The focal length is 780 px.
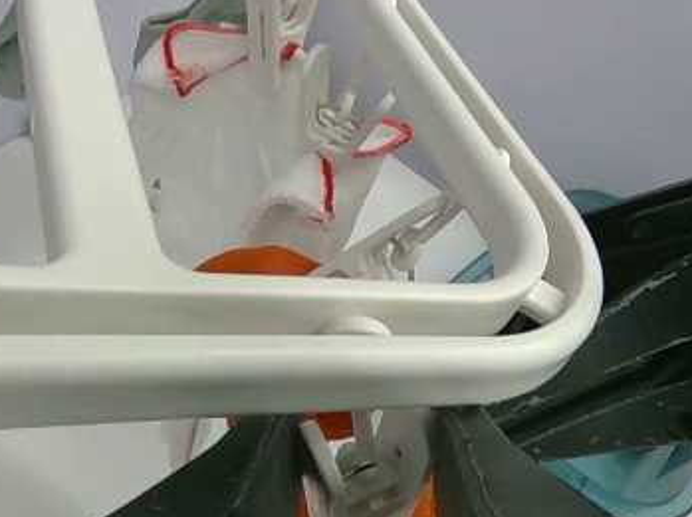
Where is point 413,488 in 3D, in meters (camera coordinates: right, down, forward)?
(0.012, 0.042, 0.140)

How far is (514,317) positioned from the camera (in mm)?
132

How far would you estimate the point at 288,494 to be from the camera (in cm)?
10.7

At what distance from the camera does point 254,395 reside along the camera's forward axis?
99 mm

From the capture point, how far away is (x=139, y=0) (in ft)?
2.46

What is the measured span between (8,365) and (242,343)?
28 mm

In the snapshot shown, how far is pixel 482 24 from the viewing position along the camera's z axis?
0.81 m

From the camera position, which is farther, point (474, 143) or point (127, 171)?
point (474, 143)

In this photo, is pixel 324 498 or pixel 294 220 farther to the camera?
pixel 294 220

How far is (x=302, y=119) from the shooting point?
0.865ft

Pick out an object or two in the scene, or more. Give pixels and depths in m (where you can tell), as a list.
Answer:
- white clip (355, 510): 0.143 m
- hanger (114, 321)

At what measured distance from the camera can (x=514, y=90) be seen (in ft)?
2.70

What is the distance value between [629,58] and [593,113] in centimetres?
6.5

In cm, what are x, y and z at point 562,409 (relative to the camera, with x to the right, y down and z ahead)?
(5.5, 3.8, 19.3)

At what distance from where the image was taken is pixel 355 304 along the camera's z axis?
0.11m

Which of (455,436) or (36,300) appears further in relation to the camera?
(455,436)

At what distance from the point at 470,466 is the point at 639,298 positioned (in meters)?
0.11

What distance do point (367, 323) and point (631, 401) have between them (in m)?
0.11
